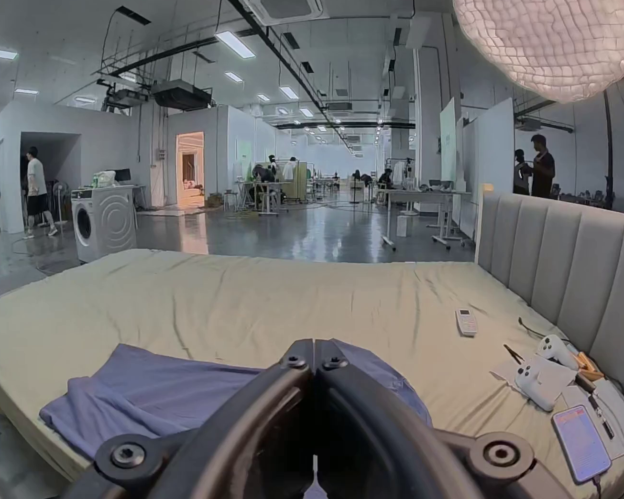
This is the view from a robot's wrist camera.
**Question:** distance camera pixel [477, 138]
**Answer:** 306 centimeters.

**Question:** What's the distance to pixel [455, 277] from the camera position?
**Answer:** About 101 centimeters from the camera.

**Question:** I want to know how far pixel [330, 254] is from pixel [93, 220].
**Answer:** Just about 268 centimeters.

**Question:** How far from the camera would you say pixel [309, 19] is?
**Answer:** The depth is 294 centimeters.

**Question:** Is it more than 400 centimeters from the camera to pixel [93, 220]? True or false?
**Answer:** false

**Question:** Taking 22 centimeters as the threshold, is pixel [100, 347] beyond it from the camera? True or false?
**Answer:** true

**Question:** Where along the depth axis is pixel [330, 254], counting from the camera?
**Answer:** Maybe 322 centimeters.

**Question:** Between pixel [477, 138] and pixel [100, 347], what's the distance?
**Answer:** roughly 417 centimeters

